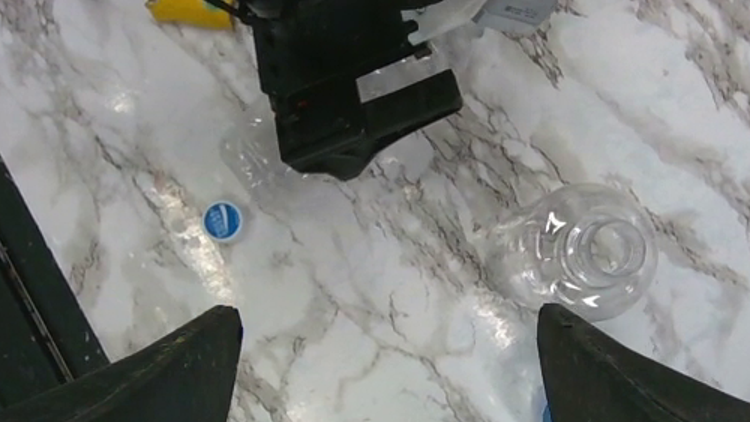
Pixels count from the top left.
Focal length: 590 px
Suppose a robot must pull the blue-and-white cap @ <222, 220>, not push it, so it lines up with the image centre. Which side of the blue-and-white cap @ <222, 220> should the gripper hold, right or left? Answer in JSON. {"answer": "right"}
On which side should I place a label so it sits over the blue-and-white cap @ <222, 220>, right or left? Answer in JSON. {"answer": "left"}
